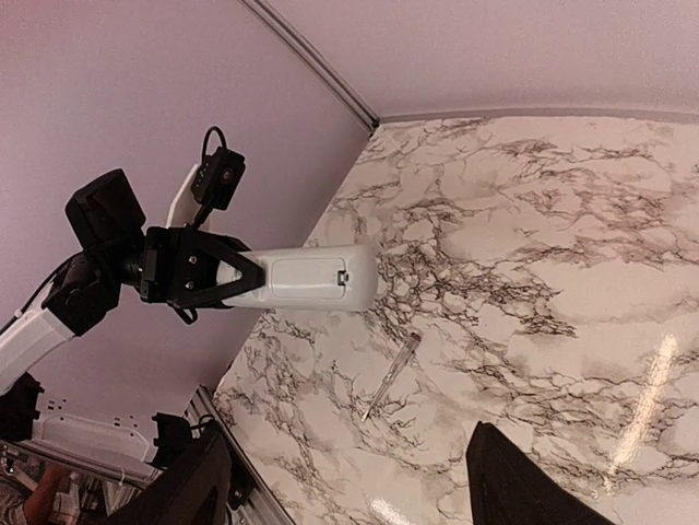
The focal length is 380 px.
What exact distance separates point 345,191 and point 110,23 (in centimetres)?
58.5

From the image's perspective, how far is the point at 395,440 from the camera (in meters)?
0.414

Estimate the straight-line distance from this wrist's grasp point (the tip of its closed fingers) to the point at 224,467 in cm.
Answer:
3.5

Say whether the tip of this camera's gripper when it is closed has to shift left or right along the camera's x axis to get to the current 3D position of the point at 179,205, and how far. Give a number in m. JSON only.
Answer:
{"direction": "left", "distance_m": 0.148}

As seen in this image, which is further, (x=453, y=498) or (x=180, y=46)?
(x=180, y=46)

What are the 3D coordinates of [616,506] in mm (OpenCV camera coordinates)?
(245, 219, 221)

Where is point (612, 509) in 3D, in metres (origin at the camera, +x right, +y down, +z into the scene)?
(0.242, 0.222, 0.223)

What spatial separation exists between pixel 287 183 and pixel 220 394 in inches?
18.31

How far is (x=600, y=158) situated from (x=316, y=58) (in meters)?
0.610

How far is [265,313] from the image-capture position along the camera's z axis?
73.6 cm

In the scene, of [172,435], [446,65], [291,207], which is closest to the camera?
[172,435]

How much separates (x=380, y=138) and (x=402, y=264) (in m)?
0.349

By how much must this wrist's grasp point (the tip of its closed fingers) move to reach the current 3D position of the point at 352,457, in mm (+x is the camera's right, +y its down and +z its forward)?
(12, 203, 345)

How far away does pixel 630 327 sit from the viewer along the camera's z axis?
296 mm

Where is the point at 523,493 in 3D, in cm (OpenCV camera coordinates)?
(3.7, 4.8, 6.0)

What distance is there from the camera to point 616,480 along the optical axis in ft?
0.770

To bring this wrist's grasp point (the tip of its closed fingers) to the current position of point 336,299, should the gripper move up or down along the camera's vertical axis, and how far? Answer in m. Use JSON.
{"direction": "up", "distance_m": 0.025}

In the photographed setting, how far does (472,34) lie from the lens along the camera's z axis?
18.96 inches

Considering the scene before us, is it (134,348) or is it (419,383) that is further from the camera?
(134,348)

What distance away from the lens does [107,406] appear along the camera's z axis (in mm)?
637

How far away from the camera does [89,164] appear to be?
1.832 feet

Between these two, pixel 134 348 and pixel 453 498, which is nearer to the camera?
pixel 453 498

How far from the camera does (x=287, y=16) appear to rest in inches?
26.16

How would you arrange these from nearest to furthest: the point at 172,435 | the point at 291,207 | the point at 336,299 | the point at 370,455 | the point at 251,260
the point at 336,299, the point at 251,260, the point at 370,455, the point at 172,435, the point at 291,207

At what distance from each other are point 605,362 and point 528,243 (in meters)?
0.180

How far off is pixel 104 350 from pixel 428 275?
24.25 inches

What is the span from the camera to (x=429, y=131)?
678mm
